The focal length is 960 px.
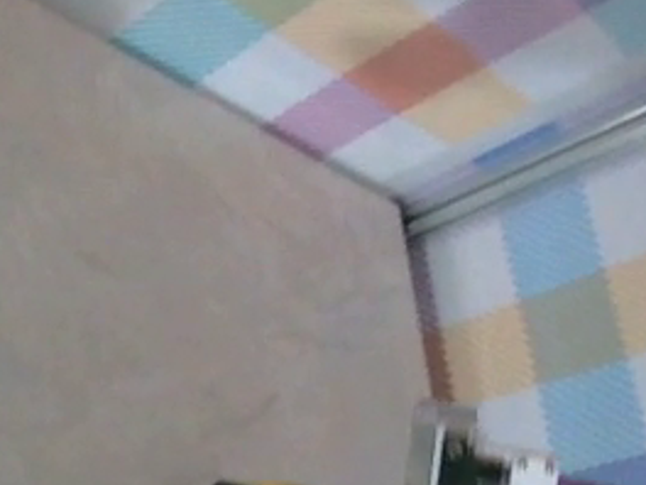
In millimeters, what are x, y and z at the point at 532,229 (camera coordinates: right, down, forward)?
(205, -11, 983)

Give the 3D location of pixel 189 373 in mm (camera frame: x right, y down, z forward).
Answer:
(-90, 89, 642)

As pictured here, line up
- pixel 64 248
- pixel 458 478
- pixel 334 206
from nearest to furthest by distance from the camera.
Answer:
pixel 458 478 → pixel 64 248 → pixel 334 206

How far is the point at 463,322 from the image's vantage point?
998 mm

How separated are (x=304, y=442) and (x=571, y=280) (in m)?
0.35

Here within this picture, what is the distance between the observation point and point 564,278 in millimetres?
948

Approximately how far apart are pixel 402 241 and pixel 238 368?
33.9 cm

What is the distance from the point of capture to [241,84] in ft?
2.62

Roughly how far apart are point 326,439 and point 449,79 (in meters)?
0.32

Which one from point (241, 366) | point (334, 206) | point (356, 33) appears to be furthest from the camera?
point (334, 206)

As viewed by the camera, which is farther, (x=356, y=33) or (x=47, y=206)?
(x=356, y=33)

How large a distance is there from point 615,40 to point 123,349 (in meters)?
0.49

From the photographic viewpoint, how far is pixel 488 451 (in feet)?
1.10

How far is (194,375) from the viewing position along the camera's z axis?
0.65 meters

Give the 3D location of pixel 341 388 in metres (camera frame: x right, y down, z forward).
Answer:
(0.015, 0.121, 0.790)

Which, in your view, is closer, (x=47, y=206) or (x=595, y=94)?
(x=47, y=206)

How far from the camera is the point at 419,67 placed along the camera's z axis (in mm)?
825

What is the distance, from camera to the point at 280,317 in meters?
0.76

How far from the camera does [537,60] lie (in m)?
0.84

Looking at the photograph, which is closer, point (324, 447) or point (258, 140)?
point (324, 447)

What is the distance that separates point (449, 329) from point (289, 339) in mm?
294

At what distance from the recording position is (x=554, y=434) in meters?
0.91

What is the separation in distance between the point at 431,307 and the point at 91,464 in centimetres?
54.5
